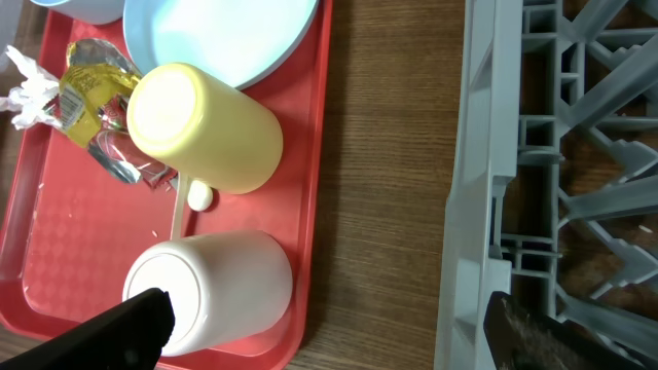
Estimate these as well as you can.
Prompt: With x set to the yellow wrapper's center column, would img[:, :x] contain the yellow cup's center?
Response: no

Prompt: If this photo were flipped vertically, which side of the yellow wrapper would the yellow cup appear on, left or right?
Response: right

